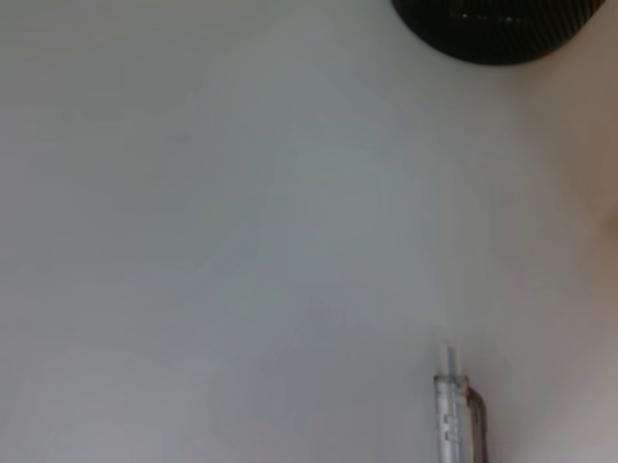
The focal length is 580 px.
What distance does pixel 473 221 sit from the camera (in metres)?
0.195

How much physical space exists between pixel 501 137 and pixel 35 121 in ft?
0.523

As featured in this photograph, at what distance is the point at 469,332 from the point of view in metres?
0.188

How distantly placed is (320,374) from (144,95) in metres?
0.112

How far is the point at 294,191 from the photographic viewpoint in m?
0.197

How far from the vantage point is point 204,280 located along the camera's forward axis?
19.2cm

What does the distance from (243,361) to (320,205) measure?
0.057 metres

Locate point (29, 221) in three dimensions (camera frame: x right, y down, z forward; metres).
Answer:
(-0.095, -0.004, 0.196)

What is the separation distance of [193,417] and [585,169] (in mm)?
152

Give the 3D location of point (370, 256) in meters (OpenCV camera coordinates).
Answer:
(0.018, 0.008, 0.193)

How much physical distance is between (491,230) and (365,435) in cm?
7.8

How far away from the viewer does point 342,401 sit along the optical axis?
184mm

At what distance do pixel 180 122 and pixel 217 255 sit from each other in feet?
0.159

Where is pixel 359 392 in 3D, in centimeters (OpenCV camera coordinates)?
(1.4, 5.0, 18.5)

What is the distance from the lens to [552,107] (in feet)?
0.662

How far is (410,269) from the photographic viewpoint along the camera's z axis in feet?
0.631

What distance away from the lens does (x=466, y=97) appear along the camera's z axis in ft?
0.666

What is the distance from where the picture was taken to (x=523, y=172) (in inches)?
7.79
